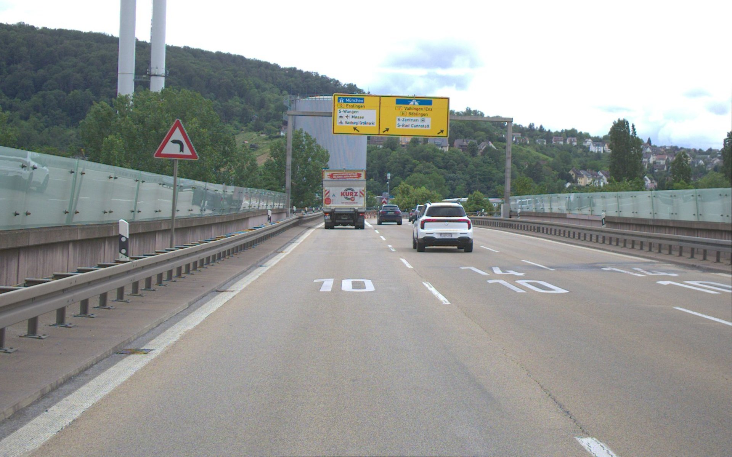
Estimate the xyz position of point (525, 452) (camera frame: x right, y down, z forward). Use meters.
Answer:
(1.02, 1.44, 8.26)

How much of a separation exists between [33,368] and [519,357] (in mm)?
4956

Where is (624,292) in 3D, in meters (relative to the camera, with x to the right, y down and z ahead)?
(4.82, 1.25, 24.11)

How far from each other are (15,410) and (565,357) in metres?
6.20

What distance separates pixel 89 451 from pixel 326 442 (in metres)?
1.52

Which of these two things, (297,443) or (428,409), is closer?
(297,443)

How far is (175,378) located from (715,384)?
4801 millimetres

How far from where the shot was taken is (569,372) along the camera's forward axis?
12305 mm

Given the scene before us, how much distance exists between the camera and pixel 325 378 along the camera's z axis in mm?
11771

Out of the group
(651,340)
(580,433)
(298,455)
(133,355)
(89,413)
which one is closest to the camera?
(298,455)

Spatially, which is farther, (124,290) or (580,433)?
(124,290)

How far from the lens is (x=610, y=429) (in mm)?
9164

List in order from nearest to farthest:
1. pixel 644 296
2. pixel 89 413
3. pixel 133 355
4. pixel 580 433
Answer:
pixel 580 433
pixel 89 413
pixel 133 355
pixel 644 296

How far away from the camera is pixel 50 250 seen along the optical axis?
17.9m

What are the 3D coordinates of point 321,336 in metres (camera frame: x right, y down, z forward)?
(-0.50, 1.33, 15.56)

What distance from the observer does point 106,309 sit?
17517 millimetres

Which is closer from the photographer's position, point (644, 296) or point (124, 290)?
point (124, 290)

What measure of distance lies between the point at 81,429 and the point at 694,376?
5.95 m

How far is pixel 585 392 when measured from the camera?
10985 mm

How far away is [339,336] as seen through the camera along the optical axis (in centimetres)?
1557

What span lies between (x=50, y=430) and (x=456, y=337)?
7.30 m

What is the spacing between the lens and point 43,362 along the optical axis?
1189 cm

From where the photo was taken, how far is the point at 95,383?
445 inches
